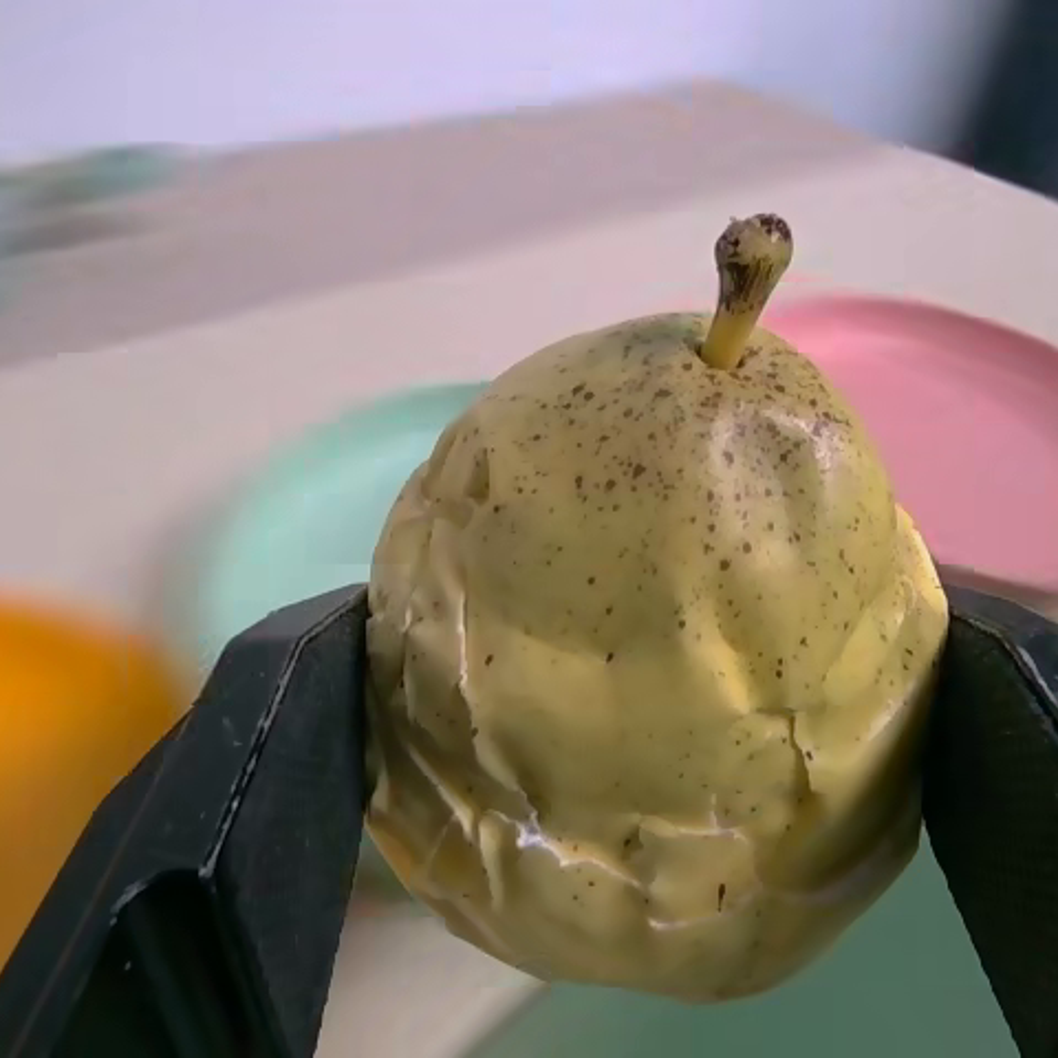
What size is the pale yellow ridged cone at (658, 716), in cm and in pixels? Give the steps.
Real span: about 6.5 cm
Endpoints: (509, 370), (775, 985)
Span in the image = sqrt((775 - 509)^2 + (985 - 370)^2) = 670 px
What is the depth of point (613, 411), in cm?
7.8
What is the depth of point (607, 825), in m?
0.076
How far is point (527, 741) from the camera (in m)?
0.076
